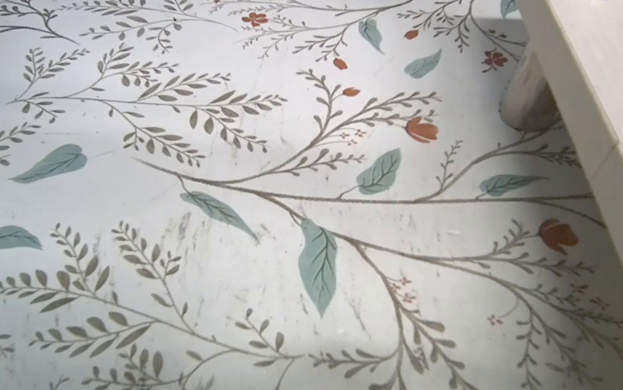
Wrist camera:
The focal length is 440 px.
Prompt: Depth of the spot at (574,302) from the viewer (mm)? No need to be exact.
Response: Estimated at 165 mm.

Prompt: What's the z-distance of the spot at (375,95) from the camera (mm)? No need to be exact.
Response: It's about 234 mm away.

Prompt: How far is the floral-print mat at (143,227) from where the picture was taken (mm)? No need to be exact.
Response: Close to 180 mm.

